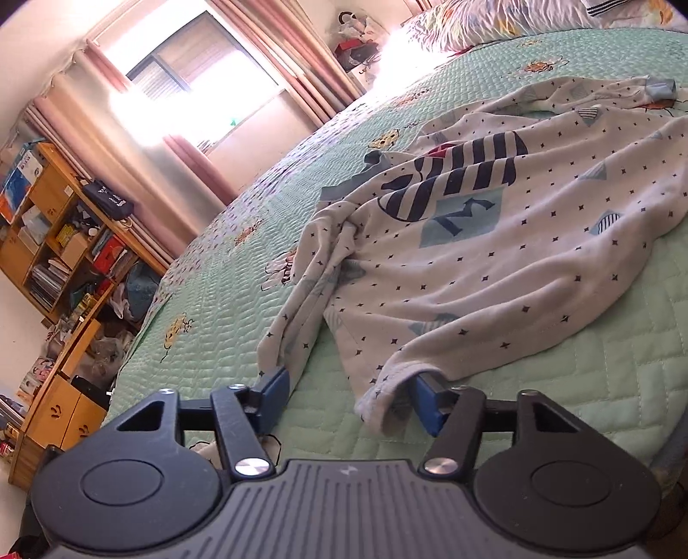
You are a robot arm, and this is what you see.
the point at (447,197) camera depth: 279 millimetres
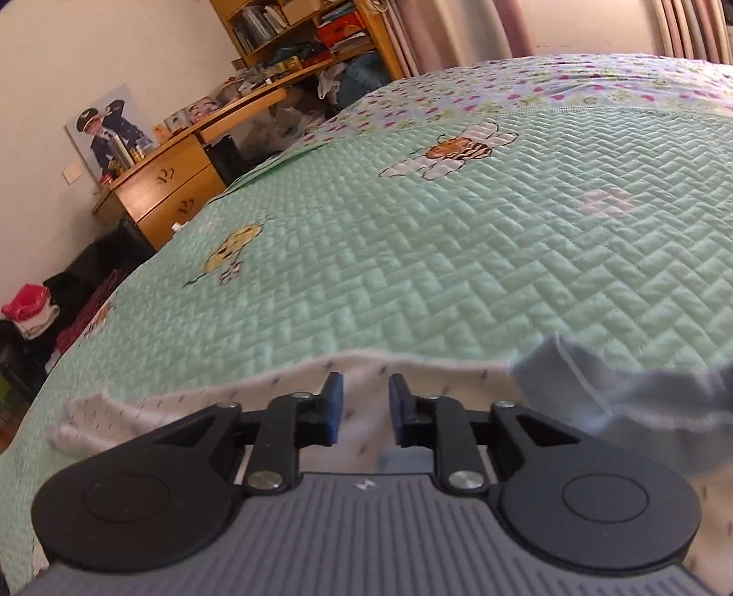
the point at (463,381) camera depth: 152 millimetres
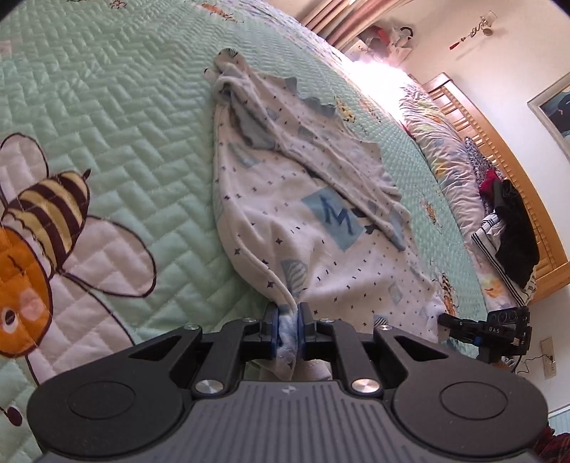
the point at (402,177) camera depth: 601 millimetres
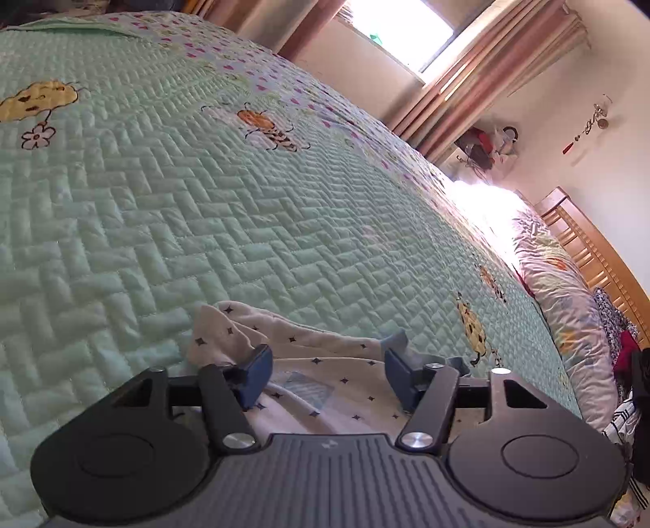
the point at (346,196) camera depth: 398 millimetres
